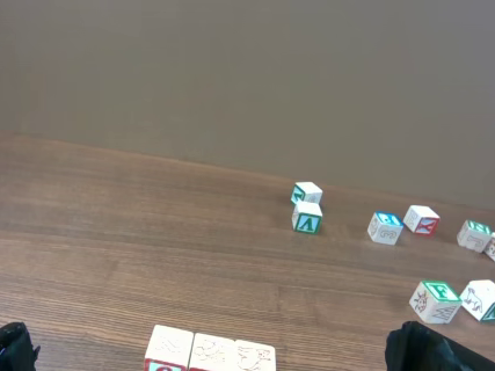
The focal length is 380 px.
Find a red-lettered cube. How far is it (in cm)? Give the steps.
Pixel: (170, 342)
Opposite edges: (145, 353), (188, 362)
Size in pixels = √((188 - 145)² + (362 - 353)²) = 44 px
Actual size ≈ 3.0 cm
Depth = focal length × actual size / size in pixels = 380 × 3.0 / 44 = 25.9 cm
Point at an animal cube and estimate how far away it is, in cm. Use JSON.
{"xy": [487, 300], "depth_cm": 37.6}
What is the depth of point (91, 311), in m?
0.316
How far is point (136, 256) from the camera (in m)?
0.387
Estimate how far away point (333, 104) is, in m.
0.569
